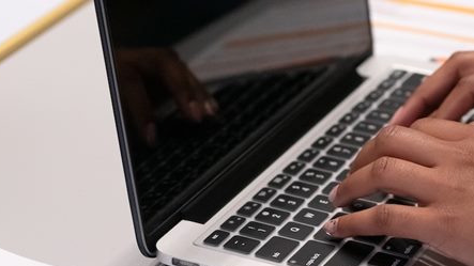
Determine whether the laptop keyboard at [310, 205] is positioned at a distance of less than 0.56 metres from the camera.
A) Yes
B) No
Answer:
B
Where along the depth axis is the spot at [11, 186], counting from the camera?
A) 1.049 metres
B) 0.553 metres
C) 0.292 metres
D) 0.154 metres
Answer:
A
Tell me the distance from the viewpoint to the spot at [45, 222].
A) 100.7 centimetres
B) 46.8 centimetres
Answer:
A
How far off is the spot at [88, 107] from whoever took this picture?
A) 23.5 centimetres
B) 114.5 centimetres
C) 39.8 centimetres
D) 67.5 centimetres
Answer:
B
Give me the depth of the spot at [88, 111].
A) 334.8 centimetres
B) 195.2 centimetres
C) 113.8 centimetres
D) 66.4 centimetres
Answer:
C
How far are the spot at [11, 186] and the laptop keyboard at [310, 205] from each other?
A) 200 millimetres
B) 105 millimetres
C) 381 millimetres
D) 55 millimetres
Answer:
A
